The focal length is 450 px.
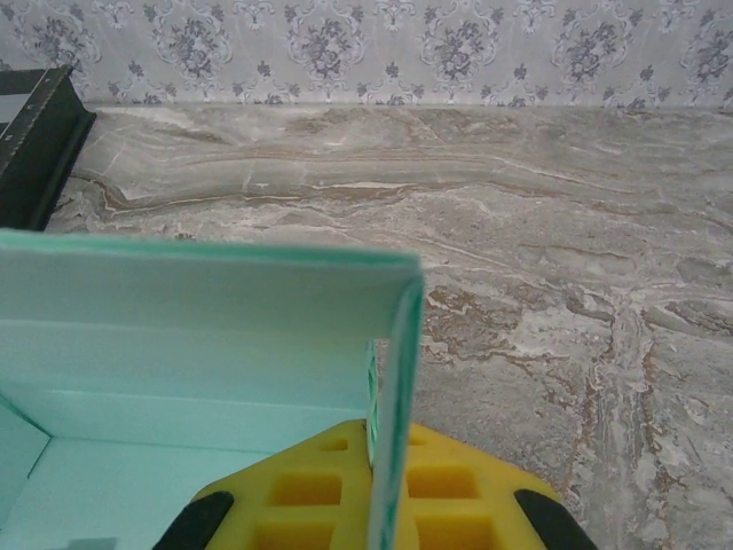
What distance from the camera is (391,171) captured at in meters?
0.325

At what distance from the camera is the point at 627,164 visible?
0.333m

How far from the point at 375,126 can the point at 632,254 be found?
0.212 metres

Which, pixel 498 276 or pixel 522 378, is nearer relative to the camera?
pixel 522 378

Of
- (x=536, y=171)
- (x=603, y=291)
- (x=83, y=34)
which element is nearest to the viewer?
(x=603, y=291)

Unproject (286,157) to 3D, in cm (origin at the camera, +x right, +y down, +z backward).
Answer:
(-6.1, -8.8, -33.5)

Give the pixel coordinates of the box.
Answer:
(195,332)

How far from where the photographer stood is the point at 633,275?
0.259 metres

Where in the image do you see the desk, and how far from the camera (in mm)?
[550, 264], 265 mm

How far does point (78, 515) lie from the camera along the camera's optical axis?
17.1 cm

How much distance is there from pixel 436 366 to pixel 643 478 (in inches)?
3.81

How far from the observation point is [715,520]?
0.174 metres

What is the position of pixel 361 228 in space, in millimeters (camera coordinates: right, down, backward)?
(-4, -30, -285)

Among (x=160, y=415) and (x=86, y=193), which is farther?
(x=86, y=193)

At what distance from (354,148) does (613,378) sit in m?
0.235

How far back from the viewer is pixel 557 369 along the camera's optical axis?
218 millimetres

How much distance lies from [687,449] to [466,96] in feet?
1.093

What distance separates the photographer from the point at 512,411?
0.204 metres

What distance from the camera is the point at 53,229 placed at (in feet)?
0.923
